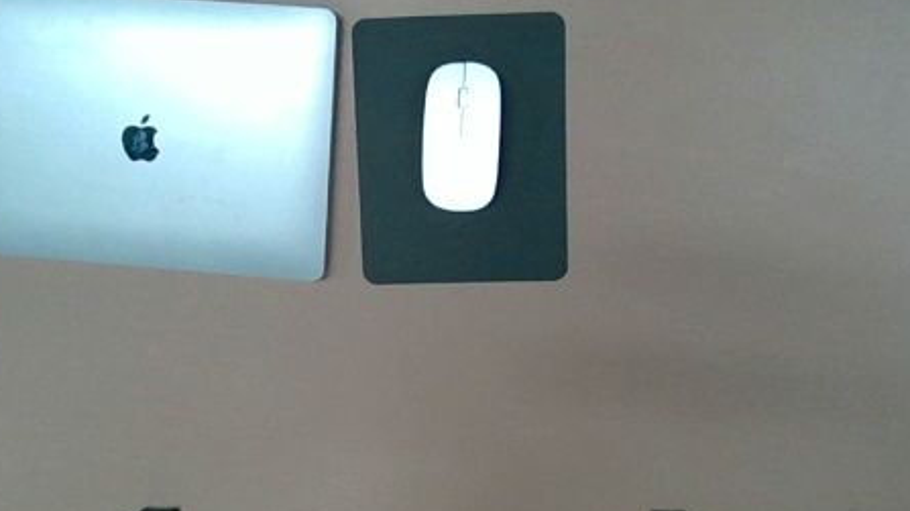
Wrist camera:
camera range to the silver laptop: 0.624 meters
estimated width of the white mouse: 0.059 meters
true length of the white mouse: 0.112 meters
